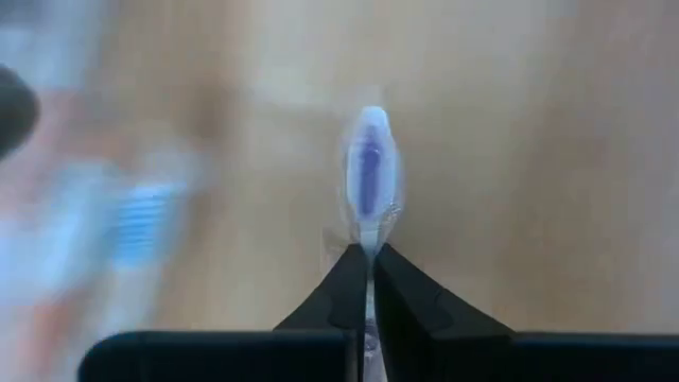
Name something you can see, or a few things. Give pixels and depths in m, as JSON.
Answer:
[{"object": "thin toothbrush", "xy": [369, 177], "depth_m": 0.107}]

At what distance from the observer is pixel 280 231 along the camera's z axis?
11.6cm

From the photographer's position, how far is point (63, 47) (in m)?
0.115

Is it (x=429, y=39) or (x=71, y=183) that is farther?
(x=71, y=183)

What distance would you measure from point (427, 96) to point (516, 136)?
28mm

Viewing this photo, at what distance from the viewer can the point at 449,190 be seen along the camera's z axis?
0.105 m

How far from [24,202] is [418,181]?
146 mm

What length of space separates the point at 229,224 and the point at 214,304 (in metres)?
0.031

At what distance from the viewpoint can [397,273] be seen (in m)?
0.083

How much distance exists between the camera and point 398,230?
110 millimetres

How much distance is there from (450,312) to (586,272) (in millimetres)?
67

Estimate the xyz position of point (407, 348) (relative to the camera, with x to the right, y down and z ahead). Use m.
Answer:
(0.013, 0.030, 0.067)

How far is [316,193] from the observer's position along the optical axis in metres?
0.111

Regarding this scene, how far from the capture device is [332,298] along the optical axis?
69 millimetres

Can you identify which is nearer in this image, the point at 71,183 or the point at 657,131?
the point at 657,131

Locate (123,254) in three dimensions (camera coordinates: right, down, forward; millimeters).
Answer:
(-81, 22, 127)

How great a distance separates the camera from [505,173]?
10.1 centimetres
